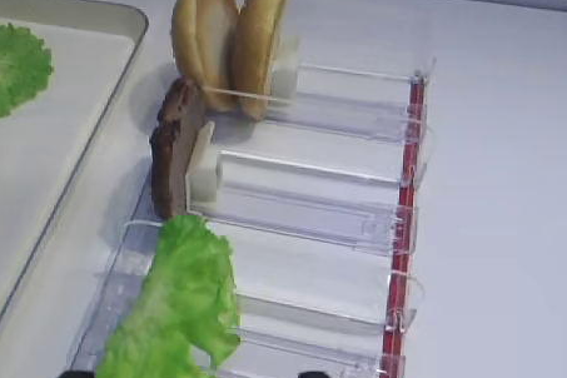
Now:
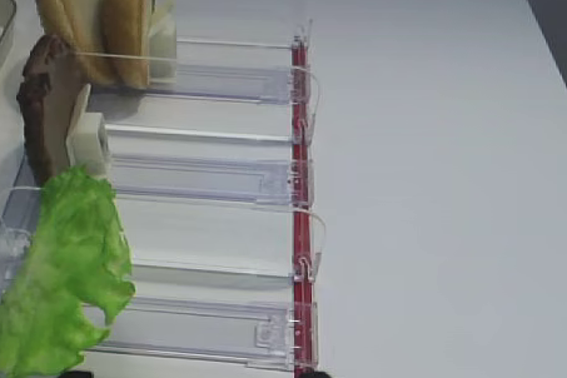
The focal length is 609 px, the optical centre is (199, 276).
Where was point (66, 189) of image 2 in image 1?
[187, 237]
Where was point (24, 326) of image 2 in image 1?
[139, 357]
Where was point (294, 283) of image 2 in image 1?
[385, 332]
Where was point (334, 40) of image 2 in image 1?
[456, 77]
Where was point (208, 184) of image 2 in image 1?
[312, 221]
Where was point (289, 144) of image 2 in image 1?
[397, 186]
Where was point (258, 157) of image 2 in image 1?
[364, 197]
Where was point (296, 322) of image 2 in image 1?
[382, 372]
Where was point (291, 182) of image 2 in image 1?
[393, 228]
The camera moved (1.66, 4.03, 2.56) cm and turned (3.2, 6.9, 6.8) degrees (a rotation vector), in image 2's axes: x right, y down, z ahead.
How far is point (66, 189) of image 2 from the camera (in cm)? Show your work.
Same point in image 1: (187, 237)
Lens distortion: small
With the camera's turn undone = (187, 237) rotated by (-3.2, -6.9, -6.8) degrees = (111, 277)
Disparity in y = 277 - 189 = 88 px
Pixels from centre = 277 - 276 = 1 px
Depth = (focal length * move down - pixels from centre * move ahead) / disparity = (609 * 4.03 - 1 * 2.56) / 88 = (2454.27 - 2.56) / 88 = 2451.71 / 88 = 27.9 cm
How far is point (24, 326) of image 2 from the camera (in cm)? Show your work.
Same point in image 1: (139, 357)
Lens distortion: small
With the camera's turn undone = (139, 357) rotated by (-3.2, -6.9, -6.8) degrees = (75, 405)
Disparity in y = 405 - 326 = 79 px
Pixels from centre = 405 - 276 = 129 px
Depth = (focal length * move down - pixels from centre * move ahead) / disparity = (609 * 4.03 - 129 * 2.56) / 79 = (2454.27 - 330.24) / 79 = 2124.03 / 79 = 26.9 cm
